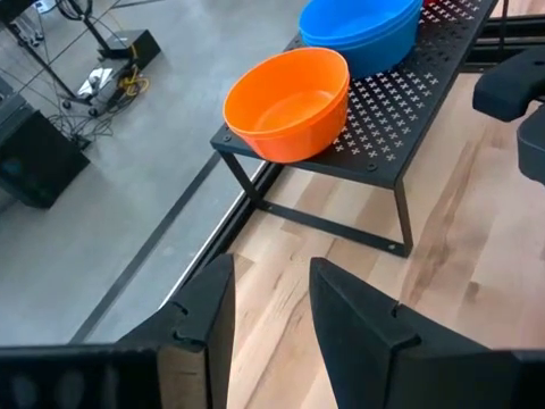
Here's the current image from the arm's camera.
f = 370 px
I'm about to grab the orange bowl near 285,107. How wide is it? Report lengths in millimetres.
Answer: ~115 millimetres
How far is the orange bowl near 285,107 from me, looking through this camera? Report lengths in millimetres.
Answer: ~388 millimetres
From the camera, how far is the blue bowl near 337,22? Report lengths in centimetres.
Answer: ~41.2 centimetres
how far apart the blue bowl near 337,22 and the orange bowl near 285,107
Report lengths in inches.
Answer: ~4.9 inches
